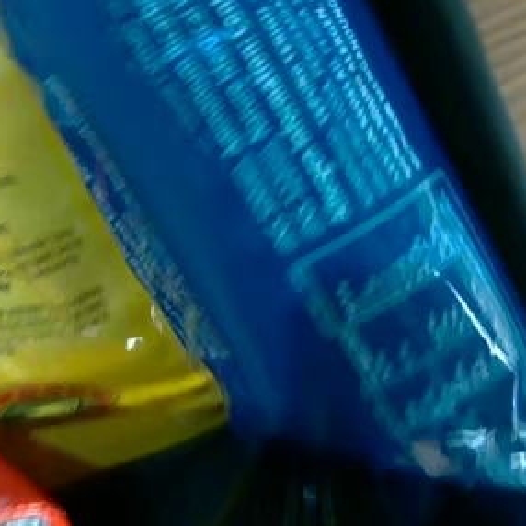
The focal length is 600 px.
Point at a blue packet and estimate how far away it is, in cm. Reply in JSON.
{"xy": [188, 28], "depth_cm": 5.9}
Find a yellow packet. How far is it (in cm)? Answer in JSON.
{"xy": [70, 377], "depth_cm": 10.1}
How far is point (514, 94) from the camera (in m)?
0.148
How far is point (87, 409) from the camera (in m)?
0.113
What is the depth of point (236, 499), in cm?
6.7
